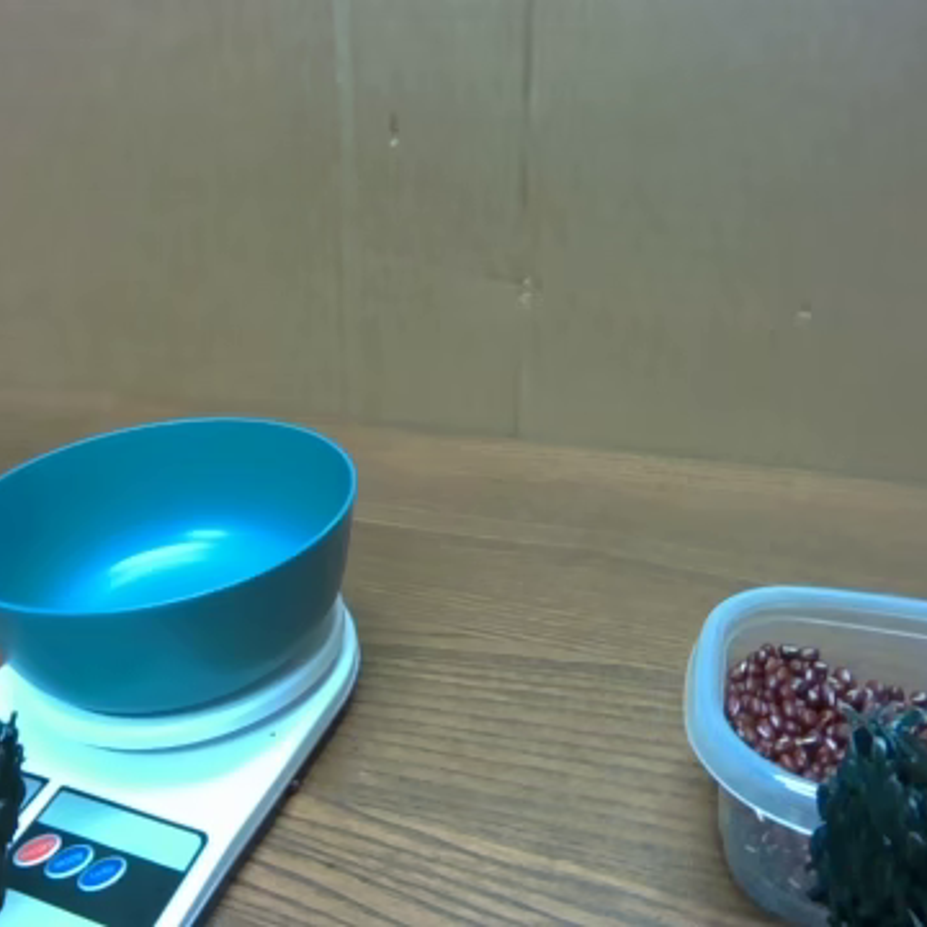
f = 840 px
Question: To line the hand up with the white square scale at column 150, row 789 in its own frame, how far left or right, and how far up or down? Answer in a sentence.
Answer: The sideways and vertical offset from the gripper's axis to the white square scale at column 150, row 789 is 107 mm left and 170 mm down.

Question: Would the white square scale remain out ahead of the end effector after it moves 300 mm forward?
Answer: no

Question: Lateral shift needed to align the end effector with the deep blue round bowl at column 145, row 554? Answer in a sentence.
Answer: Lining my fingers up with the deep blue round bowl at column 145, row 554 takes a sideways move of 147 mm left.

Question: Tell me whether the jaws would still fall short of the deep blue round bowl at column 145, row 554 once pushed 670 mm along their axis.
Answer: no

